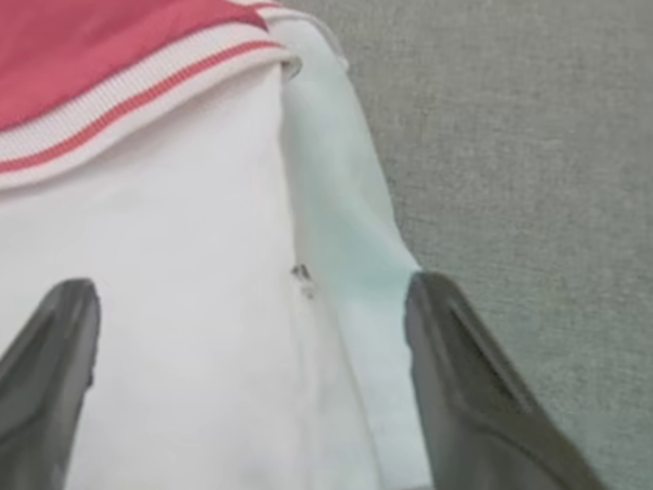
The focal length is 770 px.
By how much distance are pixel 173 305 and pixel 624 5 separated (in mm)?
191

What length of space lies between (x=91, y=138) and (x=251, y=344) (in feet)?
0.19

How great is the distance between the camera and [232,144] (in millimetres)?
145

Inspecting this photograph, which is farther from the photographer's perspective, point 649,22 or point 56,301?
point 649,22

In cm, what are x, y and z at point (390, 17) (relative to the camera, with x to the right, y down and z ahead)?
(2.0, -7.1, 24.4)

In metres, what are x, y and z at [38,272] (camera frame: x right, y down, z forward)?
(-0.050, 0.005, 0.130)

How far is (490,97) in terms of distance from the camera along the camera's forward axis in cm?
21.7

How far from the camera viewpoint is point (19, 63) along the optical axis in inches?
6.28

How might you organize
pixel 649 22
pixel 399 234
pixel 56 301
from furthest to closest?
pixel 649 22, pixel 399 234, pixel 56 301

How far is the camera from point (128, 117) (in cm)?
14.9

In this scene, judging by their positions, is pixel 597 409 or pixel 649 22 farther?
pixel 649 22

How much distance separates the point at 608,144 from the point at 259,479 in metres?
0.14

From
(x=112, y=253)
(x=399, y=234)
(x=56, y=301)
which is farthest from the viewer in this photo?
(x=399, y=234)

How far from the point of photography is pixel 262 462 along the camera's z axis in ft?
0.35

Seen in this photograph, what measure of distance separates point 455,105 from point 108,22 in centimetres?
9.8

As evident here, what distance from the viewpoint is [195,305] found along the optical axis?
0.12 m

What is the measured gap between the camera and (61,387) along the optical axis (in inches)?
3.37

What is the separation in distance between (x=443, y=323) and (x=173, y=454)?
0.04 meters

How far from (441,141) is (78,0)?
0.320ft

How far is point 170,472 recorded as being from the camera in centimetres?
10.8

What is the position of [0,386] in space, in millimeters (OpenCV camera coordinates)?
(-37, 16, 84)

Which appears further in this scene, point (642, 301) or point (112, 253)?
point (642, 301)

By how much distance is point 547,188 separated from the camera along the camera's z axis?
0.20 m
